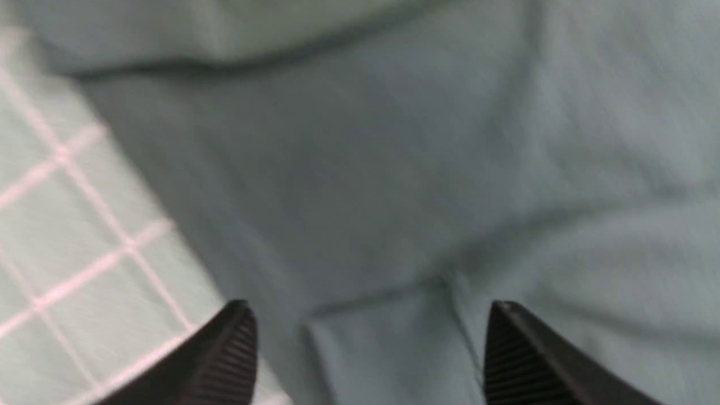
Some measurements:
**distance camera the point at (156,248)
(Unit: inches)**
7.2 in

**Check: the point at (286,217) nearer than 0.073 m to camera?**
no

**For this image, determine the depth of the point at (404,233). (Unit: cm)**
17.1 cm

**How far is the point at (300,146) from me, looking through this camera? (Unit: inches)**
6.5 in

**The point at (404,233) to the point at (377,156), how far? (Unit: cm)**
2.7 cm

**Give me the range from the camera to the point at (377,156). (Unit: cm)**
16.5 cm

